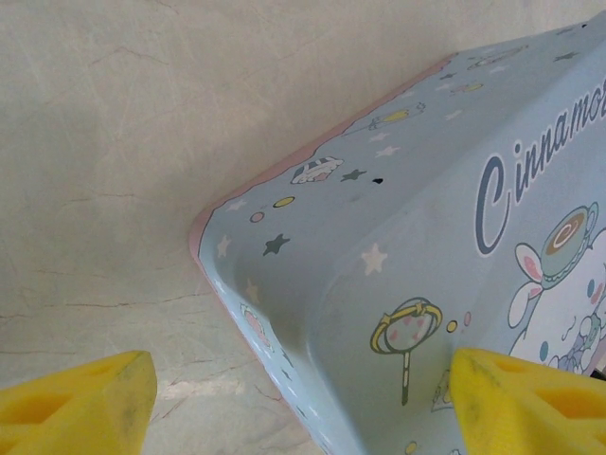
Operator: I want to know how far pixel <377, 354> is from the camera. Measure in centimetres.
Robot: 7.6 cm.
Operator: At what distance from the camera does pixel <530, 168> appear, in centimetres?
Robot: 9.5 cm.
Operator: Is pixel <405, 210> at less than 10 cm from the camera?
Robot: Yes.
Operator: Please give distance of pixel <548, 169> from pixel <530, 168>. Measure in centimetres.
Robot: 1.0 cm.
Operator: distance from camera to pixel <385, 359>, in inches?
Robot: 3.1 in.
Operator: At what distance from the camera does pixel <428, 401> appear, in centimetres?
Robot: 8.9 cm.
